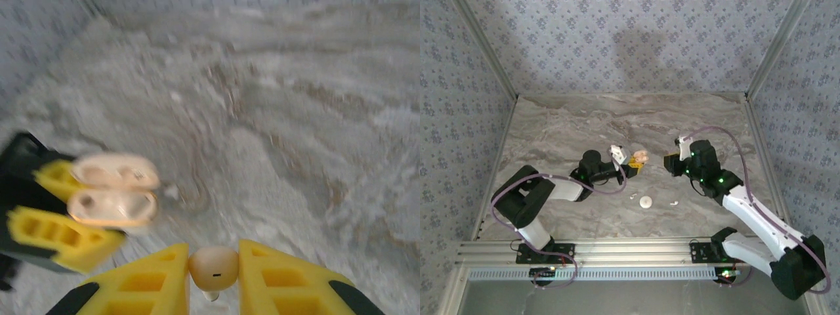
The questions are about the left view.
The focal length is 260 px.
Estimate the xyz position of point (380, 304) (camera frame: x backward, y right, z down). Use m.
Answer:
(-0.219, 0.147, 0.127)

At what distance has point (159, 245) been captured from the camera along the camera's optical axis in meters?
0.309

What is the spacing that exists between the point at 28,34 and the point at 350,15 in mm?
721

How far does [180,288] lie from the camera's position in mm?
65

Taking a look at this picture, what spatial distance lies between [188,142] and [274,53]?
0.677 ft

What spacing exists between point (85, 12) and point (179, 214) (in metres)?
0.718

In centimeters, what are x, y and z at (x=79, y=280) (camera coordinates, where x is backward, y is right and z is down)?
(-31.6, -16.4, 15.5)

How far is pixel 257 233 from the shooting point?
0.924 feet

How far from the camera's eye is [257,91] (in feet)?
1.276

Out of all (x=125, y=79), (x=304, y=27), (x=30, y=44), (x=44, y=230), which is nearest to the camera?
(x=44, y=230)

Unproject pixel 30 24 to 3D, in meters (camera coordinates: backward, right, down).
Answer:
(-0.634, -0.450, -0.331)

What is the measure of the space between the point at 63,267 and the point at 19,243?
28 mm

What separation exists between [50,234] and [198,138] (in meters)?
0.250

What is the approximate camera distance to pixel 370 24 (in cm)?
38.9

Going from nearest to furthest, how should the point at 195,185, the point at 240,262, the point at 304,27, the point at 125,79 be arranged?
the point at 240,262, the point at 195,185, the point at 304,27, the point at 125,79

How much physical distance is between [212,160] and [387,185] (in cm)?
20.3

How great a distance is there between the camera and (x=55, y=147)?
467mm

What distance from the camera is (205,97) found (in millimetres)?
415

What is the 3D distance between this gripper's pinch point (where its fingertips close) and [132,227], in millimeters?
69

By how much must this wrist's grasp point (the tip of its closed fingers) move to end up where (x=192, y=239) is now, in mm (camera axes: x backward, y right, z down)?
(-207, -23, 61)

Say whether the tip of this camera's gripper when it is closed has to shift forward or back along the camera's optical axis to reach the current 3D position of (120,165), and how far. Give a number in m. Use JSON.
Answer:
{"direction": "forward", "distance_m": 0.055}

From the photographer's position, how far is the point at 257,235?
0.281m

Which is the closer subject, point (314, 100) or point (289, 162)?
point (289, 162)

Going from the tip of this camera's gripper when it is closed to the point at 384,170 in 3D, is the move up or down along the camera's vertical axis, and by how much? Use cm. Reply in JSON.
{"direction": "up", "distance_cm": 2.1}

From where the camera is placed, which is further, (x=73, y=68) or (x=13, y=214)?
(x=73, y=68)

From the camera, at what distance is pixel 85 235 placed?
147mm

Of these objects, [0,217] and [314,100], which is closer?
[0,217]
